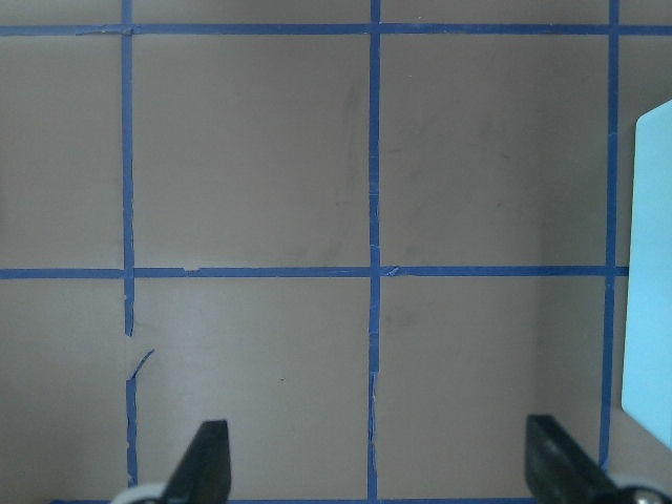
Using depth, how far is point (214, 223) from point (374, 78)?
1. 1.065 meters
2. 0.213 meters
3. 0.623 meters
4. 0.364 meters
2. 0.213 meters
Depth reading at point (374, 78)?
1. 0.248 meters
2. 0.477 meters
2. 0.477 meters
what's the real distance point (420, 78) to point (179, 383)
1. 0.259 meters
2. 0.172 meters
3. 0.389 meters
3. 0.389 meters
